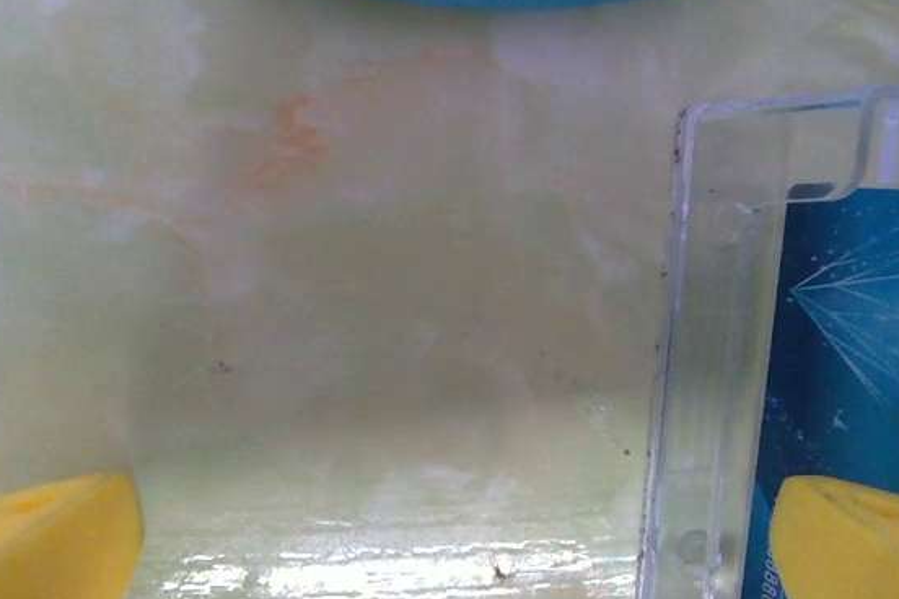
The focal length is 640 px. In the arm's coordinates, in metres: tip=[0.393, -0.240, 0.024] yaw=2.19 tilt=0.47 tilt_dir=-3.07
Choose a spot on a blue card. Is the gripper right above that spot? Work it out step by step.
Blue card: pixel (878, 349)
Where the gripper would land: (439, 443)
Error right in the image ≈ 0.062 m
Error up in the image ≈ 0.018 m
Image right, in the arm's axes = (cos(yaw), sin(yaw)) = (cos(2.19), sin(2.19)) = (-0.580, 0.814)
Image up, in the arm's axes = (-sin(yaw), cos(yaw)) = (-0.814, -0.580)
Move = error right · image right + error up · image up = 0.062 · (-0.580, 0.814) + 0.018 · (-0.814, -0.580) = (-0.051, 0.040) m
Goal = tip + move = (0.393, -0.240) + (-0.051, 0.040) = (0.342, -0.200) m
Distance to move = √((-0.051)² + 0.040²) = 0.065 m
Lined up (within 0.02 m)? 0.065 ≥ 0.02, so no
